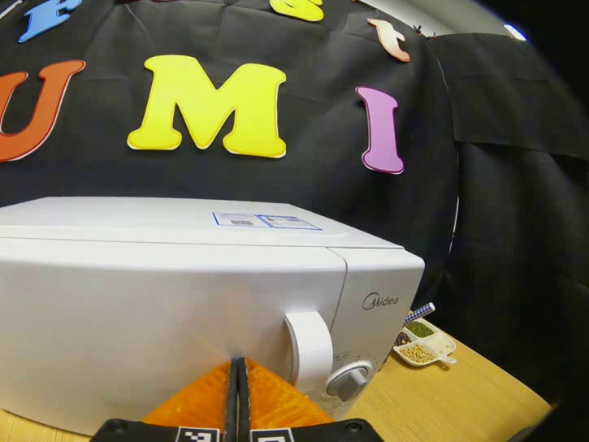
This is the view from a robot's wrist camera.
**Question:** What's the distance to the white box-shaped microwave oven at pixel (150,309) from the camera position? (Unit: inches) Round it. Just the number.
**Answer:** 4

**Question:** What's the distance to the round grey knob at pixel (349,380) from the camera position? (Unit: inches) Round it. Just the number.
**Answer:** 6

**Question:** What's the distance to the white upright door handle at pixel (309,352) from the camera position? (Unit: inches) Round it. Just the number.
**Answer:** 4

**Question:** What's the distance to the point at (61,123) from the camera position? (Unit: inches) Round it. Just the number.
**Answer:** 13

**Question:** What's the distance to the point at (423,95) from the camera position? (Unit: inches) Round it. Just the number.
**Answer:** 30

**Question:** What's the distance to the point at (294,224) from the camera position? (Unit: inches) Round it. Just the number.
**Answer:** 8

